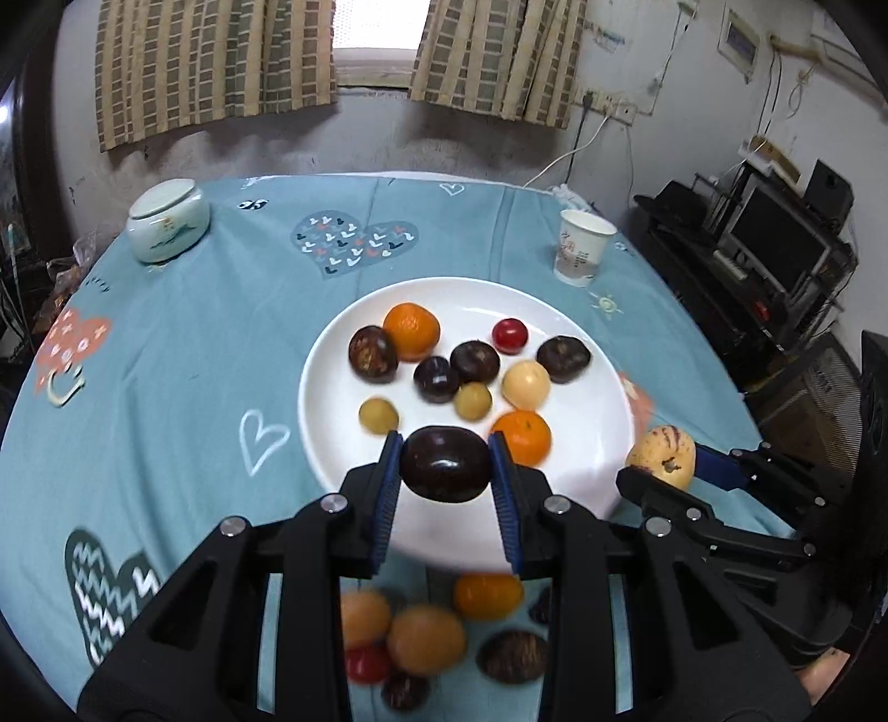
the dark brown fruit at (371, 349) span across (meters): 0.04
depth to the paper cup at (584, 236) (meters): 0.36
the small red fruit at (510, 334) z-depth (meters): 0.29
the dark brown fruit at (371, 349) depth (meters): 0.25
